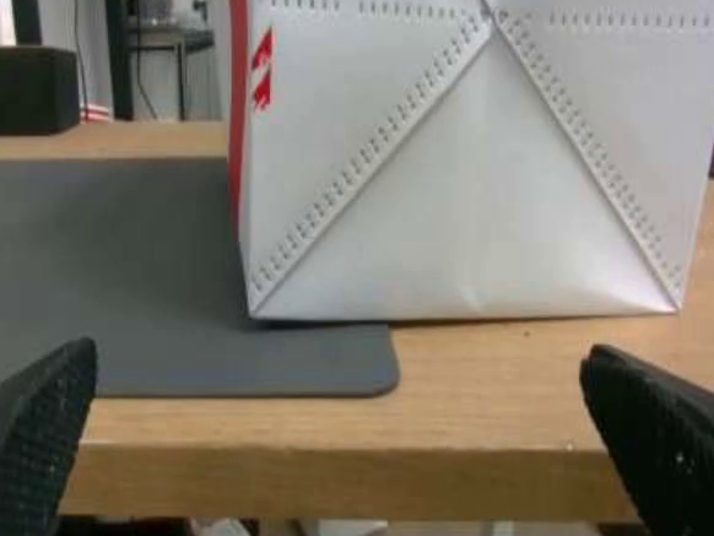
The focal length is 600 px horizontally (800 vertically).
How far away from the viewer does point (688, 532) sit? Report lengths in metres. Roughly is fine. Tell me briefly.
The camera's distance to point (688, 532) comes out to 0.10 m.
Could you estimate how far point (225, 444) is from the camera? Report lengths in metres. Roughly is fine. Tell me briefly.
The depth at point (225, 444) is 0.17 m.
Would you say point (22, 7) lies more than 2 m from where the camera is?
no
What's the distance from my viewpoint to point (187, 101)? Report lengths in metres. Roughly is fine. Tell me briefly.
The depth at point (187, 101) is 1.91 m.
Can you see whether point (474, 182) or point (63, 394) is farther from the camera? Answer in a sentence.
Comparing point (63, 394) and point (474, 182), the more distant object is point (474, 182).
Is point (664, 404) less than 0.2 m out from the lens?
yes
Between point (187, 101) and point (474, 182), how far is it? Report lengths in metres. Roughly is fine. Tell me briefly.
From point (474, 182) to point (187, 101) it is 1.80 m.
